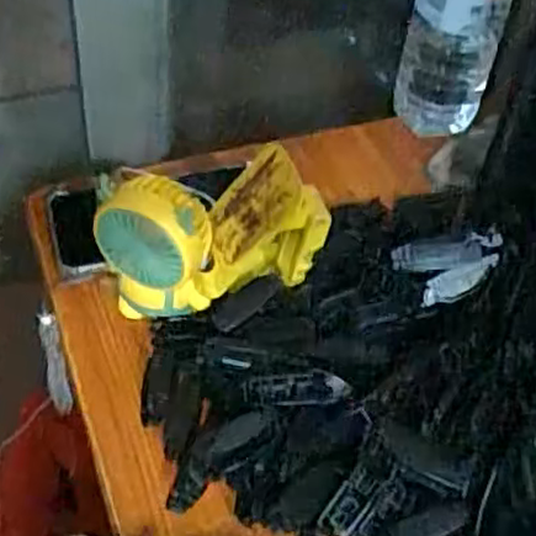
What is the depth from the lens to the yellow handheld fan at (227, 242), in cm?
49.3
